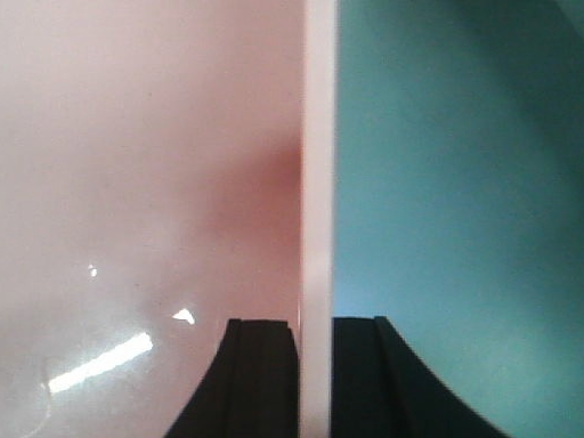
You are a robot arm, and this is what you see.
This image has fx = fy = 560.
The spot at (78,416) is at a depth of 18 centimeters.
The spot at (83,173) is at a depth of 18 centimeters.
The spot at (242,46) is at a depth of 19 centimeters.
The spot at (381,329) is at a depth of 10 centimeters.
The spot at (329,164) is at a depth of 11 centimeters.
